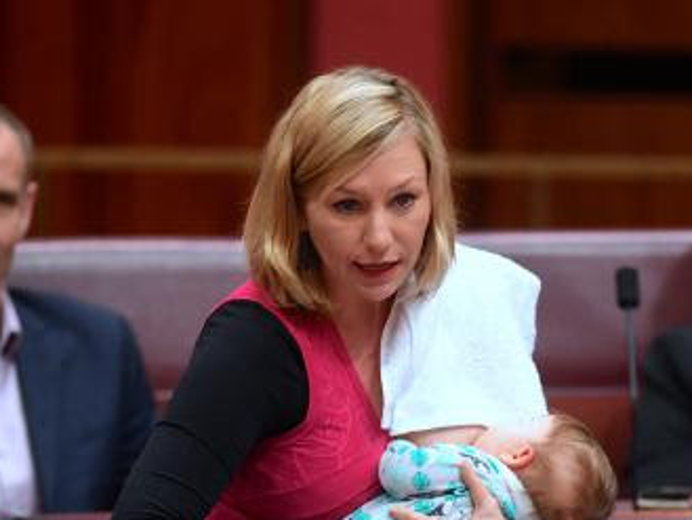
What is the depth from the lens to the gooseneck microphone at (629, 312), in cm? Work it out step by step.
Edge pixels: (626, 265), (634, 400)
Real span across the view ≈ 16.5 cm
Apparent span = √((634 − 626)² + (400 − 265)²) = 135 px
Focal length ≈ 11200 px
Distance = focal length × real span ÷ apparent span = 11200 × 16.5 ÷ 135 = 1368.9 cm
